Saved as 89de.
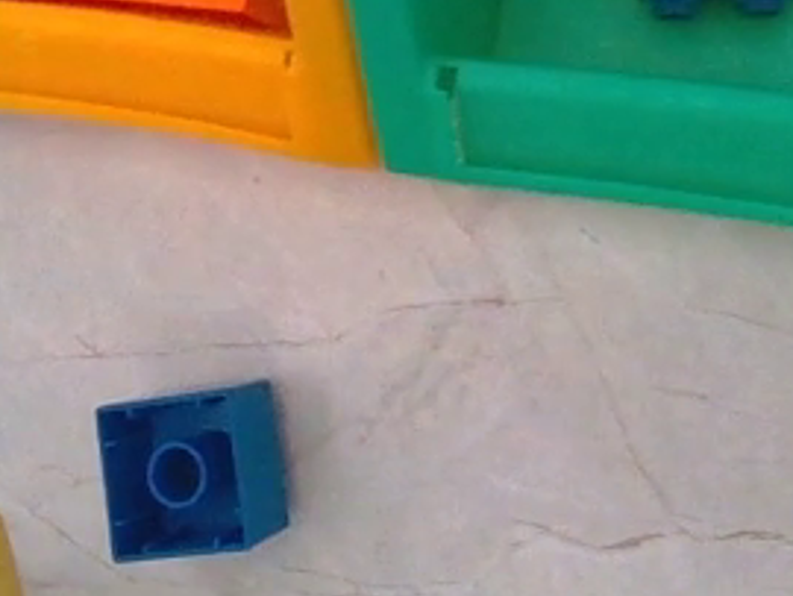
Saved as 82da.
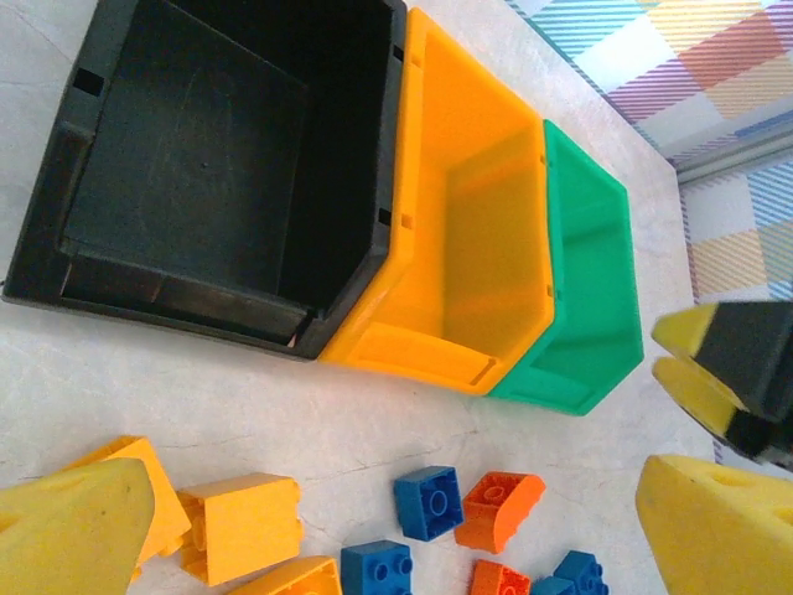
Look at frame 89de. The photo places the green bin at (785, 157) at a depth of 186mm.
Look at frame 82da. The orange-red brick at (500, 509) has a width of 36mm.
